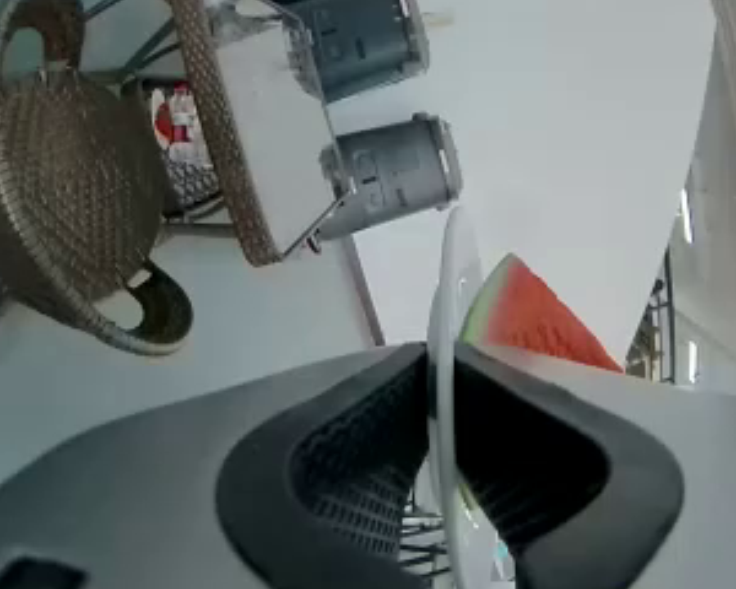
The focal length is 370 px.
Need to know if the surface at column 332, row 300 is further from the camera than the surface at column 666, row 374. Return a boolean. false
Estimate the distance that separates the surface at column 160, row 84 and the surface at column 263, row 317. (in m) A straight line from the surface at column 160, row 84 to the surface at column 263, row 317 would be 1.08 meters long.
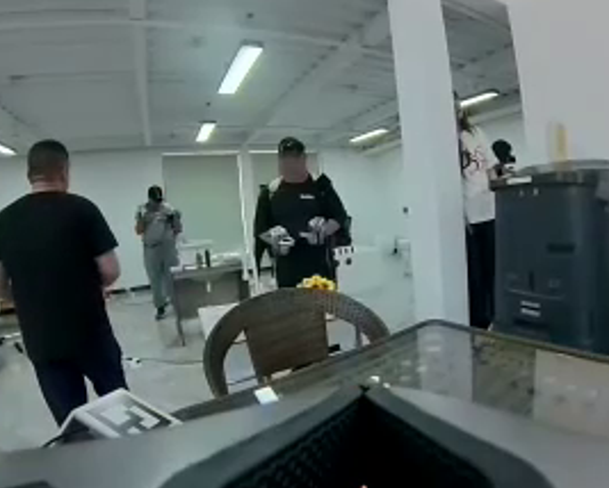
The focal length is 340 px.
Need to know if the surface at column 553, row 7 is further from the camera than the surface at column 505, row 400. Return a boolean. true
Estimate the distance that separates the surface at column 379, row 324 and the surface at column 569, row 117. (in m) A straight line from the surface at column 379, row 324 to the surface at column 569, row 117 would be 1.73 meters long.
